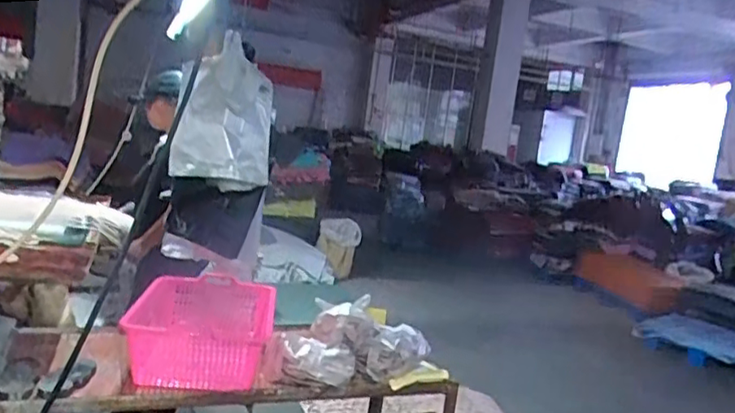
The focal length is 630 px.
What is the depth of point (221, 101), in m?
1.515
